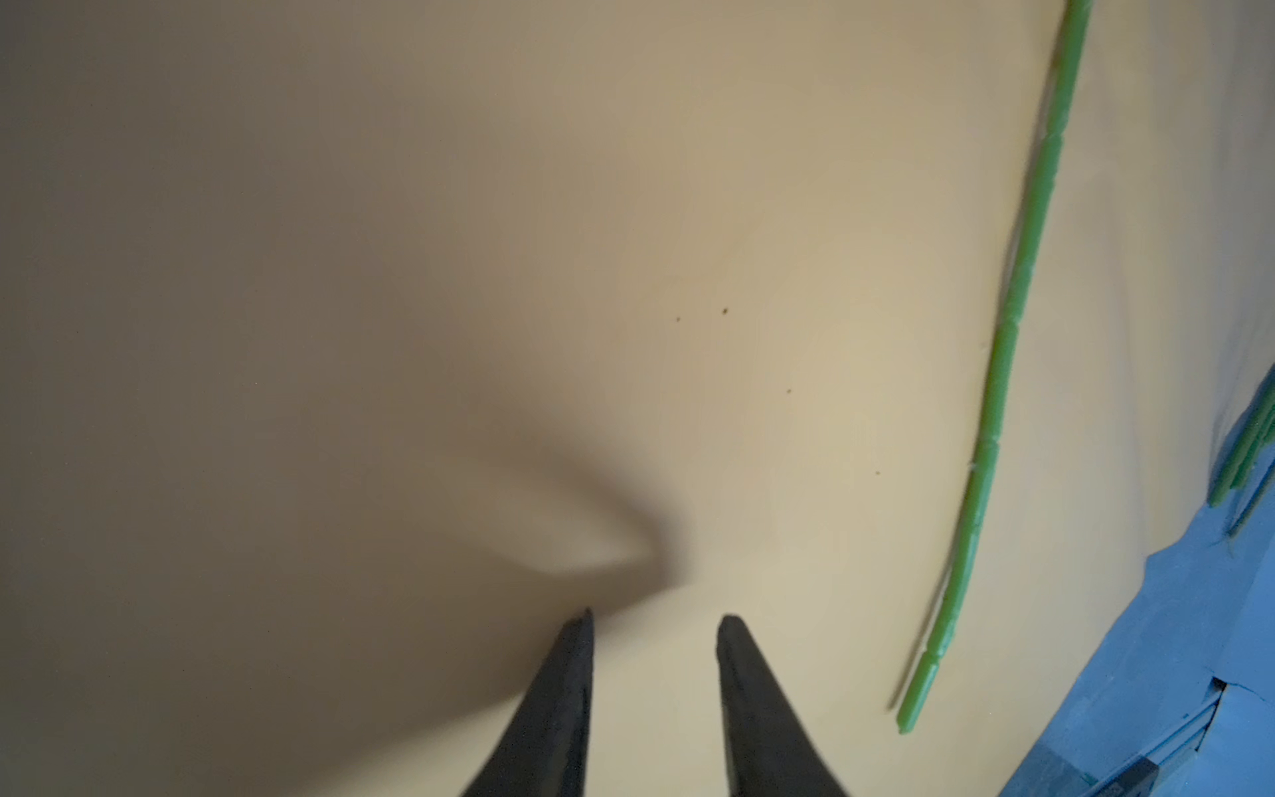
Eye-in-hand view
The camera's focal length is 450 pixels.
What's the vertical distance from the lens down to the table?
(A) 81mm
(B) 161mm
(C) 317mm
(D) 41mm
(A) 81mm
